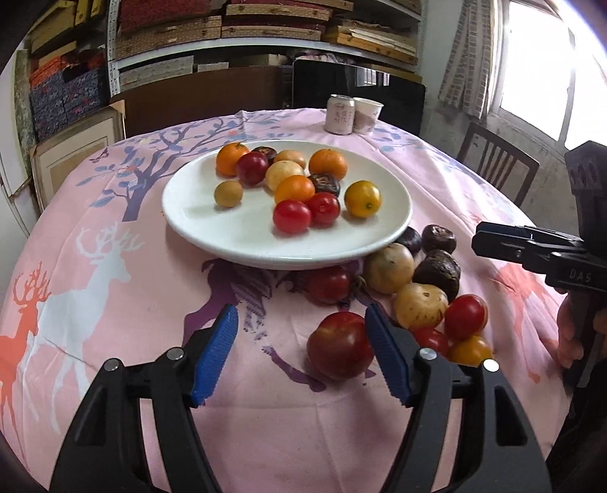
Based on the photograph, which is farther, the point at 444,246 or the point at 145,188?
the point at 145,188

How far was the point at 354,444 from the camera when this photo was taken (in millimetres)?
98

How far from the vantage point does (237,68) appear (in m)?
0.854

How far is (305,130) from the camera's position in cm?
47.1

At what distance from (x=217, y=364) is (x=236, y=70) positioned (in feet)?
4.053

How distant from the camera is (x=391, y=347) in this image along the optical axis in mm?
82

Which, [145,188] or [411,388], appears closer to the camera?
[411,388]

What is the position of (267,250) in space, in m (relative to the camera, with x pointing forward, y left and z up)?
(0.185, 0.026, -0.001)

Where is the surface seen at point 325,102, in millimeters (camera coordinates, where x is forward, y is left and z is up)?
(1060, -135, 783)

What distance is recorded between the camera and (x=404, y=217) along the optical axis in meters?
0.186

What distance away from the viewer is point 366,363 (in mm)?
117

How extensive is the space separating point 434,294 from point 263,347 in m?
0.123

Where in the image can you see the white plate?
(243,243)

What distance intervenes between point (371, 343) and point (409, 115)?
1658 mm

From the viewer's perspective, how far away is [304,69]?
91.0cm

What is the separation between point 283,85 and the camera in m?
0.993

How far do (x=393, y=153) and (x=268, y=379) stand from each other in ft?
1.454

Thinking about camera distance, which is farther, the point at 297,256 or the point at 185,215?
the point at 185,215
